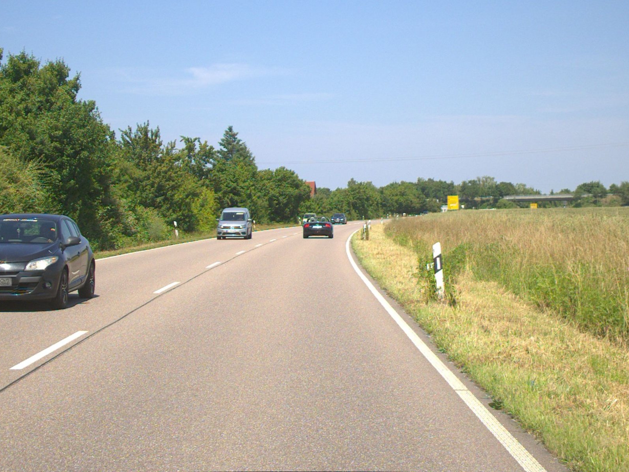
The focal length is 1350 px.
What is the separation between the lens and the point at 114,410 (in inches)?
403

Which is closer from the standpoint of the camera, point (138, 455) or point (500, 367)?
point (138, 455)

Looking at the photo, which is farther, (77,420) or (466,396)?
(466,396)

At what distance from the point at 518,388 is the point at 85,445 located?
374 centimetres

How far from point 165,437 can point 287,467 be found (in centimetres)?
132

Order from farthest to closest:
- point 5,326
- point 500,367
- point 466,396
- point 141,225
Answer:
point 141,225, point 5,326, point 500,367, point 466,396

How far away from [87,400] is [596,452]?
436cm

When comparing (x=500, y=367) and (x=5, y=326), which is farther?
(x=5, y=326)

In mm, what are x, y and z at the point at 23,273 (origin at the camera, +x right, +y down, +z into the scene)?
(-4567, 583, 21076)

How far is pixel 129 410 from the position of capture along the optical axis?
10124mm

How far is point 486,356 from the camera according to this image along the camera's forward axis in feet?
43.5

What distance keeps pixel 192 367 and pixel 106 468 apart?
4950mm

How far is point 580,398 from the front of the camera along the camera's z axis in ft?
33.9

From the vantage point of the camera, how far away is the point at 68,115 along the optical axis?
56.1 metres

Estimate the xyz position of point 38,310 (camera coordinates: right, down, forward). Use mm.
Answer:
(-4090, 1096, 19920)

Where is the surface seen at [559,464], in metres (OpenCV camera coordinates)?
(1.47, 1.36, 8.13)

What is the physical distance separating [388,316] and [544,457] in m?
10.8

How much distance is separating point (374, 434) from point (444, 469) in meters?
1.30

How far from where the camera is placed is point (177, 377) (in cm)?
1214

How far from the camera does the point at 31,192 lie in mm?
48163

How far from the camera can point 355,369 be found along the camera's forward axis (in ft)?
42.4

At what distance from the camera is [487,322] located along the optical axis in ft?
55.6

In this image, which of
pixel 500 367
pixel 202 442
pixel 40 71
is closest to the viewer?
pixel 202 442
